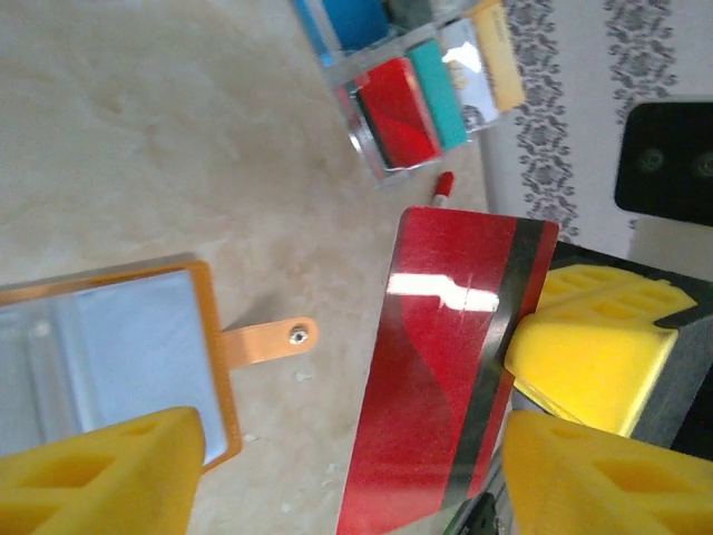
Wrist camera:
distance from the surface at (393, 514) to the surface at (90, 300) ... 0.142 m.
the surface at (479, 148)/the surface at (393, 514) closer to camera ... The surface at (393, 514).
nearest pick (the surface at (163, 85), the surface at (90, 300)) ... The surface at (90, 300).
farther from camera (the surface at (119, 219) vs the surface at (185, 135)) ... The surface at (185, 135).
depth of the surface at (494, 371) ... 0.117 m.
